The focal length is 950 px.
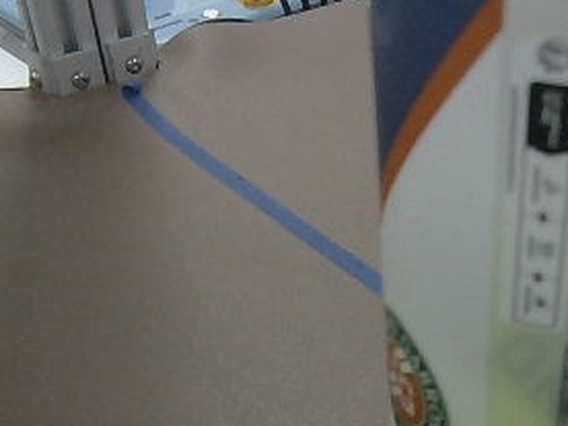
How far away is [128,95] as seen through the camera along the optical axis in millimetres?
564

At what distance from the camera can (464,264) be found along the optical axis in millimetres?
155

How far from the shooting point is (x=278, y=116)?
0.533 meters

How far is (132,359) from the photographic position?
0.372m

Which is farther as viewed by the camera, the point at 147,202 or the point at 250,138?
the point at 250,138

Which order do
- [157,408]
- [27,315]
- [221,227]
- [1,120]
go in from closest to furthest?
1. [157,408]
2. [27,315]
3. [221,227]
4. [1,120]

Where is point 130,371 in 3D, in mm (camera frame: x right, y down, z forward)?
(-57, 60, 367)

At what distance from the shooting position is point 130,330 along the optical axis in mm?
387

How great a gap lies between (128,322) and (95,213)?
0.287ft

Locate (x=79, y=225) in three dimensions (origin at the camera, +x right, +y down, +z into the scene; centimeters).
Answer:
(-9.3, 0.6, 45.7)

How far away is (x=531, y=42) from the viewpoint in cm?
13.1

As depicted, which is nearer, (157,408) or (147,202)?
(157,408)

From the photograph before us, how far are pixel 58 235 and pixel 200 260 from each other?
0.071 meters

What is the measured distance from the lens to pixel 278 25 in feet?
2.108

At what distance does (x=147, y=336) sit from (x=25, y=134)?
194 millimetres

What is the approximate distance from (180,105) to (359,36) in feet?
0.446

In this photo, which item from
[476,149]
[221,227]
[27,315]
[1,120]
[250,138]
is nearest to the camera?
[476,149]

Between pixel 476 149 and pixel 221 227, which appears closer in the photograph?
pixel 476 149

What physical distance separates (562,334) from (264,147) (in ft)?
1.186

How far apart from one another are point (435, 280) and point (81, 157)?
0.375 meters

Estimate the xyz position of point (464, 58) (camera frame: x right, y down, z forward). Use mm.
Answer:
(26, -22, 138)

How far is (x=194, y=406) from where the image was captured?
1.137ft

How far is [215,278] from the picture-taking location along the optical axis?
16.19 inches
